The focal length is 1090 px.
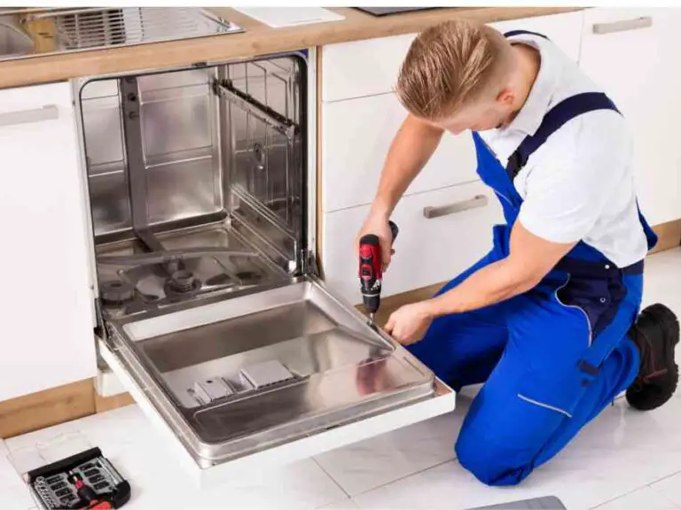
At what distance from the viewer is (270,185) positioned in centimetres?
248

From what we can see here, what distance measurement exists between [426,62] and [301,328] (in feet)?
2.35

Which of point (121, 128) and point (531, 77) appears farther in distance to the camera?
point (121, 128)

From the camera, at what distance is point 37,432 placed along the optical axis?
2231mm

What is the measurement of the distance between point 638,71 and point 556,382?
3.12 ft

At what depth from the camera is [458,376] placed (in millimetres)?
2339

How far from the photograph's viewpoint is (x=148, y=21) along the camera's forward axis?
2224 millimetres

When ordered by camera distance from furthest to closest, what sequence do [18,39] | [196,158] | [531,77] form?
[196,158] → [18,39] → [531,77]

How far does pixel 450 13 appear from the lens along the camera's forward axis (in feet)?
7.51

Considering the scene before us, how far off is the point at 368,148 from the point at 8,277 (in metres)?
0.77

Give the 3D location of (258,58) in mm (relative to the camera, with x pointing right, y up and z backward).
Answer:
(-157, 377, -2098)

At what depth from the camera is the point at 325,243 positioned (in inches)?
91.4

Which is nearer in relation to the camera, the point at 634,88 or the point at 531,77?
the point at 531,77

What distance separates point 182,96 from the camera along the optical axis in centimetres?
255

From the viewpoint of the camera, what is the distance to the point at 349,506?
2.02 meters

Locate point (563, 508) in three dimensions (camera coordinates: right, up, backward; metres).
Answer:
(0.40, -0.46, -1.96)

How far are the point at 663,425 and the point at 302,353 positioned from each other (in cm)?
78

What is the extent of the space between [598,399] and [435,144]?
0.61 metres

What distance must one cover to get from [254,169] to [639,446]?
1.05 metres

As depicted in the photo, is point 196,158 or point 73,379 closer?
point 73,379

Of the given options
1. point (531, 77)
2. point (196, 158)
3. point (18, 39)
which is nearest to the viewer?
point (531, 77)

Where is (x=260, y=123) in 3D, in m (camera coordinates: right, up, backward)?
(-0.18, 0.29, -2.44)

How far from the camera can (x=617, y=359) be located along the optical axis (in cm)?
217
